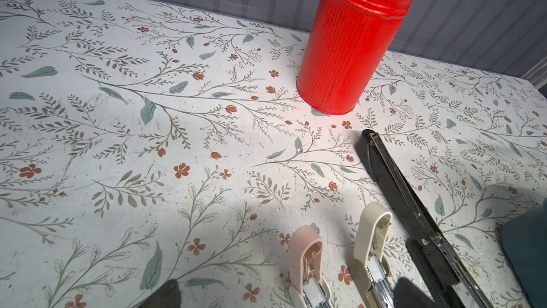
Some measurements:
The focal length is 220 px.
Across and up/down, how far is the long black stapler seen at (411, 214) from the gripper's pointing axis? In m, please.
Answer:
right 0.142, down 0.065
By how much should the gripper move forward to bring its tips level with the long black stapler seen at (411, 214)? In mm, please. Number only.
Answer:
131
